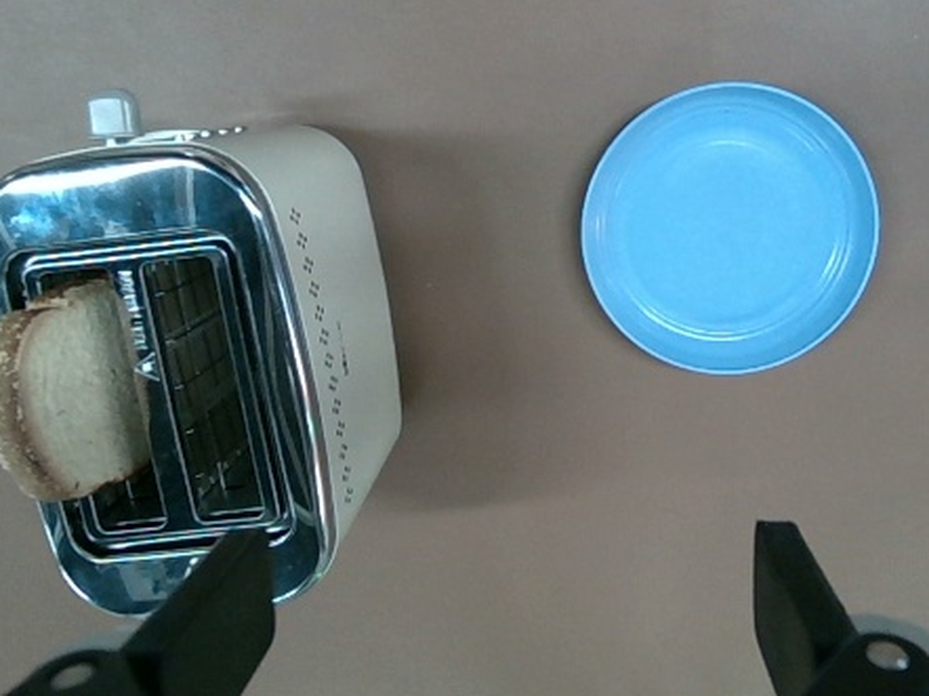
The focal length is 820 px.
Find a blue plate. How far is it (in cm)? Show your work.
Location: (728, 213)
Edges: (583, 228), (877, 228)
Apparent size = 877 - 583 = 294 px
Real size ~ 19.8 cm
Distance = focal length * real size / apparent size = 820 * 19.8 / 294 = 55.2 cm
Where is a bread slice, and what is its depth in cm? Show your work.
Location: (66, 396)
Edges: (41, 297), (86, 493)
Apparent size = sqrt((86 - 41)**2 + (493 - 297)**2) = 201 px
Real size ~ 9.7 cm
Distance = focal length * real size / apparent size = 820 * 9.7 / 201 = 39.6 cm
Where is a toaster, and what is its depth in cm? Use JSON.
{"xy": [234, 238], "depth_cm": 38.7}
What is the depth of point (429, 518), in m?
0.613
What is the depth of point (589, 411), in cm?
59.4
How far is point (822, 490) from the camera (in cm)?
60.3
